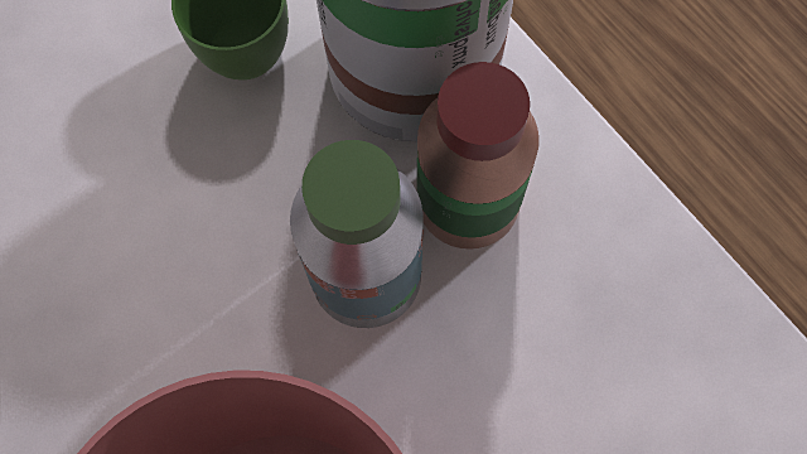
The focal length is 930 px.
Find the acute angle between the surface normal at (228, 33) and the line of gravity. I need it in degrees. around 0 degrees
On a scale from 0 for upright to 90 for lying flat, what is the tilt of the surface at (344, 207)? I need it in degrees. around 90 degrees
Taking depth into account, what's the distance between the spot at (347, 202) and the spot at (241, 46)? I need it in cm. around 11.5 centimeters
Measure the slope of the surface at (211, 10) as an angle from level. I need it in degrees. around 73 degrees
